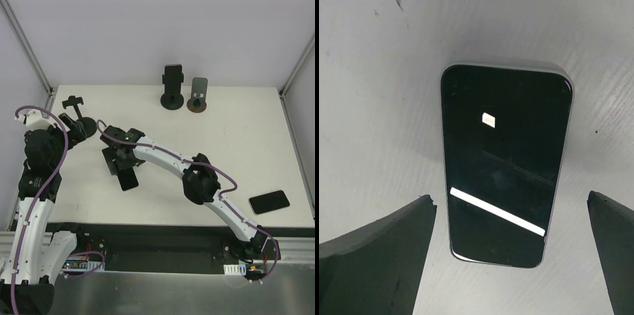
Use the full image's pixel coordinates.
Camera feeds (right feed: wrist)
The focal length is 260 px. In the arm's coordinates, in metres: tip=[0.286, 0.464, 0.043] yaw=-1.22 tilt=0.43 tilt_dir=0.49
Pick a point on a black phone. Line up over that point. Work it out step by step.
Black phone: pixel (505, 162)
Where the gripper would land: (513, 178)
Error right in the picture ≈ -0.004 m
Error up in the picture ≈ 0.011 m
Picture right, in the arm's axes = (cos(yaw), sin(yaw)) = (cos(-1.22), sin(-1.22)) = (0.344, -0.939)
Picture up, in the arm's axes = (-sin(yaw), cos(yaw)) = (0.939, 0.344)
Move = error right * picture right + error up * picture up = -0.004 * (0.344, -0.939) + 0.011 * (0.939, 0.344) = (0.009, 0.008) m
New position = tip + move = (0.286, 0.464) + (0.009, 0.008) = (0.295, 0.472) m
Length of the move = sqrt(0.009^2 + 0.008^2) = 0.012 m
Lined up before the move (within 0.02 m)? 0.012 < 0.02, so yes
